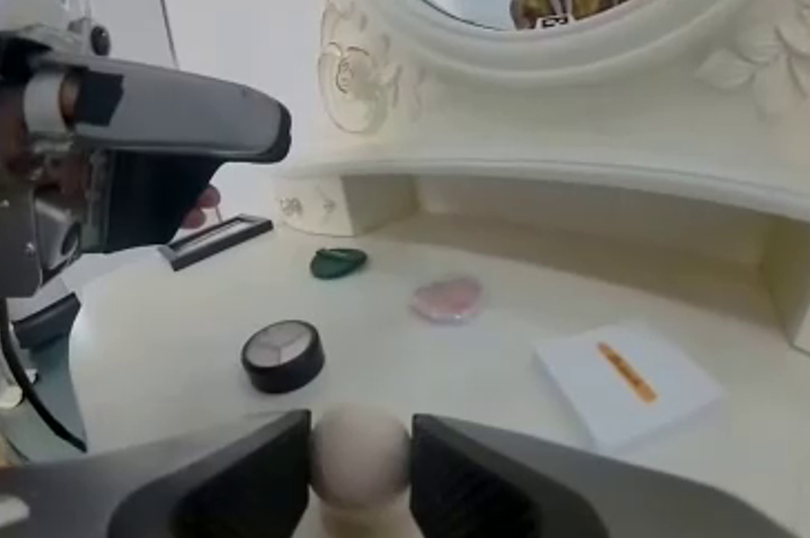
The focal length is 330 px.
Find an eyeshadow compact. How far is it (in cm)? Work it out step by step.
Pixel: (283, 352)
Opposite edges: (243, 370), (321, 344)
Span in pixels = √((321 - 243)² + (370 - 344)²) = 82 px
Actual span ≈ 4.7 cm
Distance = focal length × actual span / span in pixels = 330 × 4.7 / 82 = 18.9 cm
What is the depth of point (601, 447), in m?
0.10
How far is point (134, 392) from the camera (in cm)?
19.4
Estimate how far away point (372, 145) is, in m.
0.42
